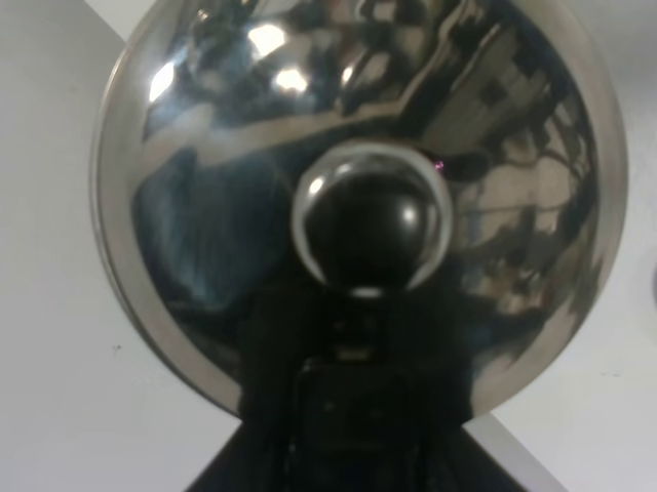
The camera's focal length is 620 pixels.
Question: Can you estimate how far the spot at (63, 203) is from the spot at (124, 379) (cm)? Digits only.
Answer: 10.6

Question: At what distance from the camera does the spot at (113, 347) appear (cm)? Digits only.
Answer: 35.2

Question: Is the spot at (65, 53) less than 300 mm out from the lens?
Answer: nope

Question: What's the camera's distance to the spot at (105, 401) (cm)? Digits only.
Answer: 34.3

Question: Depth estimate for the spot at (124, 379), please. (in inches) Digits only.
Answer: 13.8

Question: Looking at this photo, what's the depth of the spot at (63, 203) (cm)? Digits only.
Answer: 35.8

